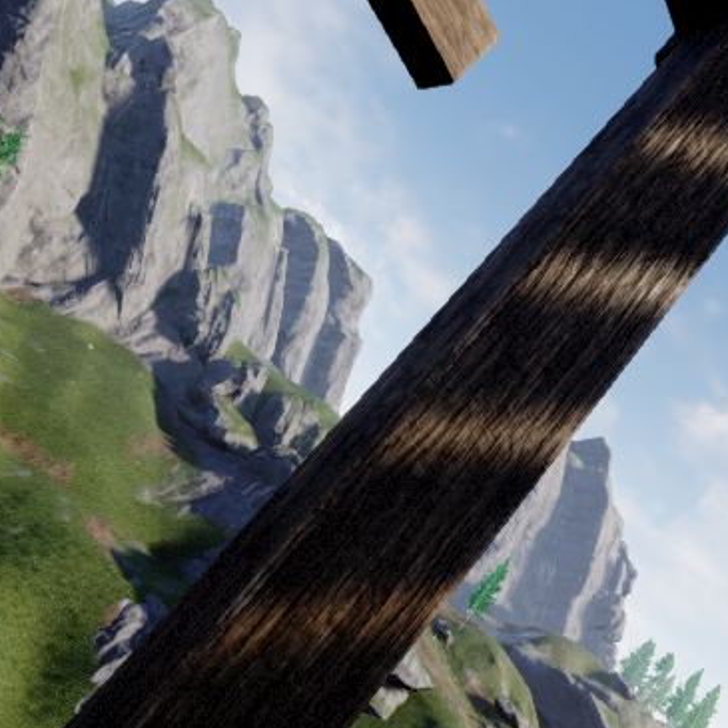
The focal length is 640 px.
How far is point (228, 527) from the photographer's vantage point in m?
62.2

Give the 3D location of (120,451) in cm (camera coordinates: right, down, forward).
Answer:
(-2375, 835, 6336)

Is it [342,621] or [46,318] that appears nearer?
[342,621]

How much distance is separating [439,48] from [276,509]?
6.95 feet

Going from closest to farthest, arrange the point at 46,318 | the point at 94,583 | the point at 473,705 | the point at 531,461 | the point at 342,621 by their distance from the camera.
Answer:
1. the point at 342,621
2. the point at 531,461
3. the point at 94,583
4. the point at 473,705
5. the point at 46,318

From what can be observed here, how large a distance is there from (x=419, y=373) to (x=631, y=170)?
2.31ft

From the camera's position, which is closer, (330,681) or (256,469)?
(330,681)

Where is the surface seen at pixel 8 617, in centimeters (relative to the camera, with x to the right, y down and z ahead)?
(-2123, 1499, 3962)

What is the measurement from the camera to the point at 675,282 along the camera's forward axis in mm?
1542

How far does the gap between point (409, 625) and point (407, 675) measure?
173ft

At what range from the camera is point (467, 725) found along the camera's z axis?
5504cm

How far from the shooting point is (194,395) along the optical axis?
7968 centimetres

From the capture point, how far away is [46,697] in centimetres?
3774

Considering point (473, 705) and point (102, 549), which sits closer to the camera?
point (102, 549)

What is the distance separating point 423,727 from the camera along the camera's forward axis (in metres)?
48.0

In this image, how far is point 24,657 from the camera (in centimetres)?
3885

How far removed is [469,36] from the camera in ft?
8.79

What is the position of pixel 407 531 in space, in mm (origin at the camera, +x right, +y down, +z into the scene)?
(89, 335, 1323)

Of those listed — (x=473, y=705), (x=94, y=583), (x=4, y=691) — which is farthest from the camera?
(x=473, y=705)

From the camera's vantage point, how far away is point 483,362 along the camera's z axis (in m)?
1.36

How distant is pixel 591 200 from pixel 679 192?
0.88ft

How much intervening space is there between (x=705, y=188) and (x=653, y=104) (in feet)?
0.82

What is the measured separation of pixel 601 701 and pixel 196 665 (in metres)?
94.5
